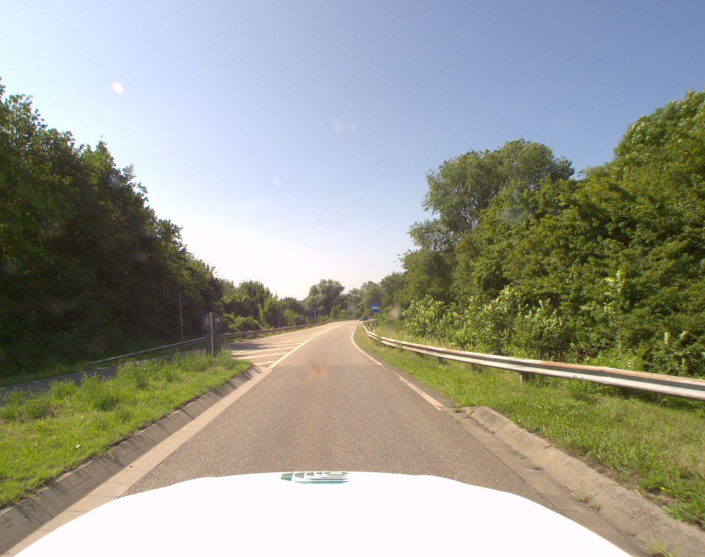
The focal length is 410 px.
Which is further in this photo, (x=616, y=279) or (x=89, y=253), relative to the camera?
(x=89, y=253)

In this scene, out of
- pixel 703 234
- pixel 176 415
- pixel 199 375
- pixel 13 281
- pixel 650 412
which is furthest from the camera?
pixel 13 281

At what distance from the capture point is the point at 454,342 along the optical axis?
1898 centimetres

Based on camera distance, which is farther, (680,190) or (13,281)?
(13,281)

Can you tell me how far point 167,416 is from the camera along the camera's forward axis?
5567mm

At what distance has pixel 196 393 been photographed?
23.0ft

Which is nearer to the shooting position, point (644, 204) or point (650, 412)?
point (650, 412)

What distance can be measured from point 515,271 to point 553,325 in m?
5.20

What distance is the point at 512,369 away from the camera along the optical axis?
33.4ft

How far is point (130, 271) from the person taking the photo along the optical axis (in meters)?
25.4

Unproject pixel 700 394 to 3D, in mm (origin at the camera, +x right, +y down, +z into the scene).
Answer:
(5122, 1734, 6655)

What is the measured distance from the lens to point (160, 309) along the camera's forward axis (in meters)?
26.9

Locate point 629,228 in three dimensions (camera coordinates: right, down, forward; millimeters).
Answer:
(8706, -1485, 14496)

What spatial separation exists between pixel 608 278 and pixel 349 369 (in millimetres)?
8174

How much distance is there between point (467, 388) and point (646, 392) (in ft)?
9.82

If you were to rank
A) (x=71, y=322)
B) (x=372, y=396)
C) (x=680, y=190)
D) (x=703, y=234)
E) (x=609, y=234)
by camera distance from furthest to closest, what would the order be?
(x=71, y=322) → (x=609, y=234) → (x=680, y=190) → (x=703, y=234) → (x=372, y=396)

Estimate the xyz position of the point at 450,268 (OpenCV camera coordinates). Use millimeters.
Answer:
(7899, -736, 36038)

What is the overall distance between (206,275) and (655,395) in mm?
34005

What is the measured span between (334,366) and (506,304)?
7095 mm

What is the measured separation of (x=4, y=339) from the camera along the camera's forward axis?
17498 millimetres

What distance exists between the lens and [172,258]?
27.7m

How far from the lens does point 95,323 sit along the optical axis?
21.7 metres

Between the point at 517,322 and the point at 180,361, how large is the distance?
10.5 metres
